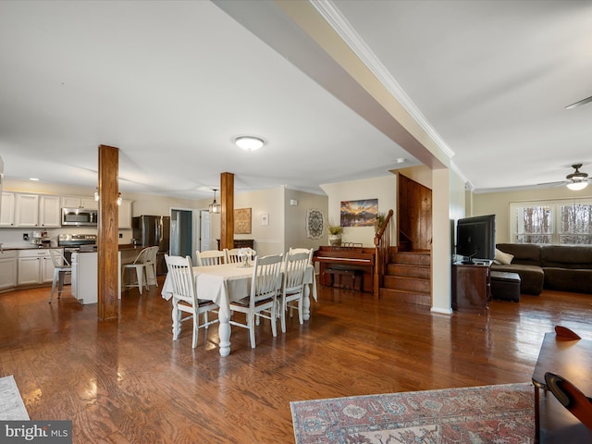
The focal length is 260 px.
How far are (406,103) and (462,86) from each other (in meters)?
0.44

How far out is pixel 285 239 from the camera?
22.8 ft

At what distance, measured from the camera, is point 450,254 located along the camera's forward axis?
3.96 metres

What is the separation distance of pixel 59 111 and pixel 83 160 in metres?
2.06

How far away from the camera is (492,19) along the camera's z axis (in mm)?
1540

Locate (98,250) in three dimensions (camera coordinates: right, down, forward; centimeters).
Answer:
(-271, 39, 363)

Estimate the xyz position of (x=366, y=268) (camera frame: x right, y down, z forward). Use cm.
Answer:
(142, 93, 530)

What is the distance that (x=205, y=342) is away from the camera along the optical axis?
288cm

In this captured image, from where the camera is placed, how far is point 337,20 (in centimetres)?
151

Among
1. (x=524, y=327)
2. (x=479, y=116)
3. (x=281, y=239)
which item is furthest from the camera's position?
(x=281, y=239)

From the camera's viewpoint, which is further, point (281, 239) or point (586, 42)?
point (281, 239)

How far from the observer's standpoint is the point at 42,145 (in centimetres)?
369

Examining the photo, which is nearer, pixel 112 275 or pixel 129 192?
pixel 112 275

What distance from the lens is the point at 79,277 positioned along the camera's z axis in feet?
14.1

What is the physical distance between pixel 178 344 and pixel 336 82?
9.46 feet

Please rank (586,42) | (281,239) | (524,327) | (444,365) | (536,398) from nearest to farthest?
(536,398) < (586,42) < (444,365) < (524,327) < (281,239)

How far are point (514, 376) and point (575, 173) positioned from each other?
468cm

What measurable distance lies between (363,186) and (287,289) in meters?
3.84

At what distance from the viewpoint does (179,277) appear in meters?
2.83

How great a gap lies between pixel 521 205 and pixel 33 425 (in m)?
9.78

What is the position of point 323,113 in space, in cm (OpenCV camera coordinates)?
(28, -112, 274)

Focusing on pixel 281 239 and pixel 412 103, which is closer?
pixel 412 103

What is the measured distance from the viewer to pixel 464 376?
2.19m
